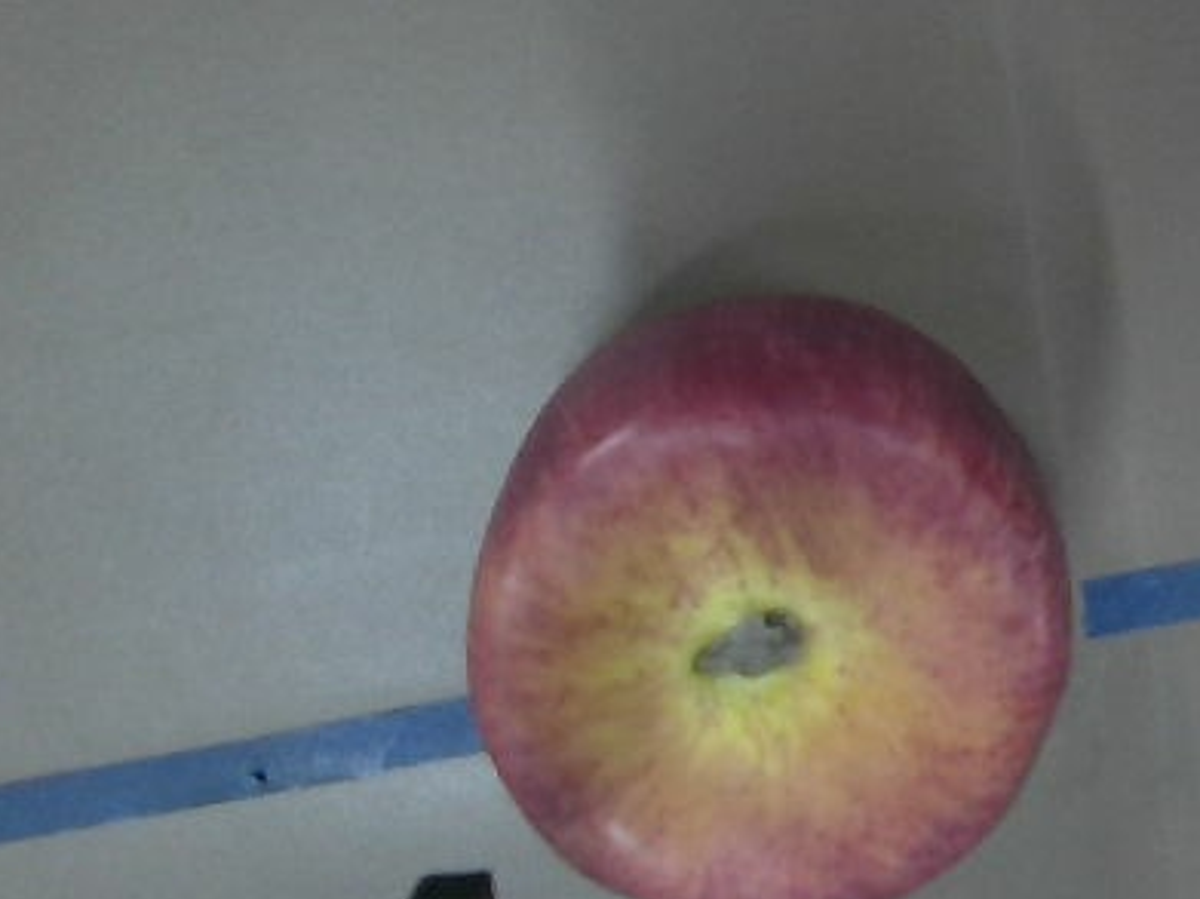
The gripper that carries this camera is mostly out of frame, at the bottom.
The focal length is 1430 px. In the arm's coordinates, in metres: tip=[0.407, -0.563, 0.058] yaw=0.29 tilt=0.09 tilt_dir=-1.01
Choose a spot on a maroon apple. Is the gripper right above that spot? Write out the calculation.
Maroon apple: pixel (771, 599)
Where the gripper would land: (920, 888)
Offset right in the picture ≈ -0.016 m
Offset up in the picture ≈ 0.035 m
Picture right, in the arm's axes = (cos(yaw), sin(yaw)) = (cos(0.29), sin(0.29)) = (0.958, 0.286)
Picture up, in the arm's axes = (-sin(yaw), cos(yaw)) = (-0.286, 0.958)
Move = offset right × picture right + offset up × picture up = -0.016 × (0.958, 0.286) + 0.035 × (-0.286, 0.958) = (-0.025, 0.029) m
Target = tip + move = (0.407, -0.563) + (-0.025, 0.029) = (0.382, -0.534) m
Length of the move = √((-0.025)² + 0.029²) = 0.038 m
Lined up (within 0.02 m)? 0.038 ≥ 0.02, so no
